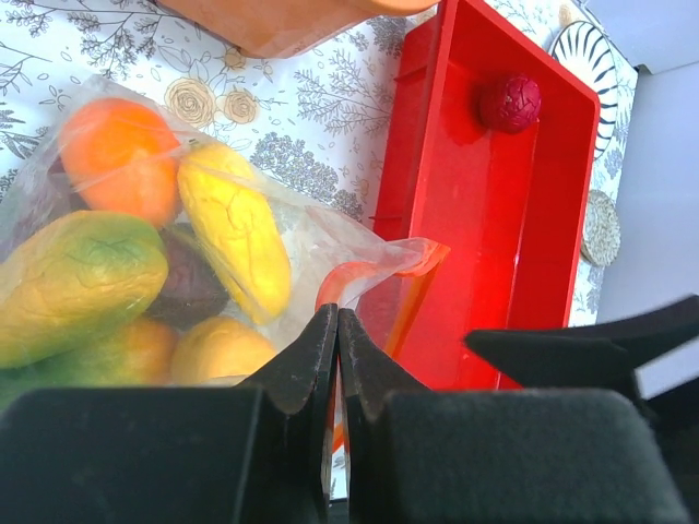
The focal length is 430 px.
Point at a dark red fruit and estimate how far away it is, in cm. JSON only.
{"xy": [510, 103], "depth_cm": 46.4}
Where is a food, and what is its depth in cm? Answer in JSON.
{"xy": [91, 272], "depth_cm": 20.6}
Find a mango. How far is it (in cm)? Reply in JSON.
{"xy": [232, 217], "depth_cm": 25.8}
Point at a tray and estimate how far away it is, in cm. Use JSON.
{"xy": [500, 197], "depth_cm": 55.1}
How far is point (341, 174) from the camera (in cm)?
41.6
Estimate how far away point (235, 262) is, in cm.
26.4
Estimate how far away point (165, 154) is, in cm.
24.7
